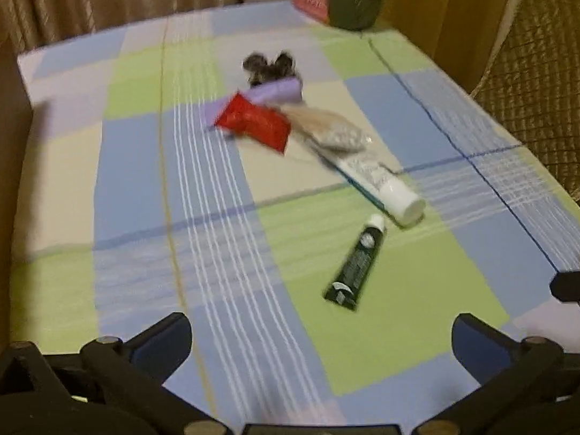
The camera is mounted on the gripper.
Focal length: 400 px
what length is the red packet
0.069 m
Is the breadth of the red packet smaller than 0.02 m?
No
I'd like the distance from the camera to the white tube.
0.337 m
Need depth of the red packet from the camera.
0.370 m
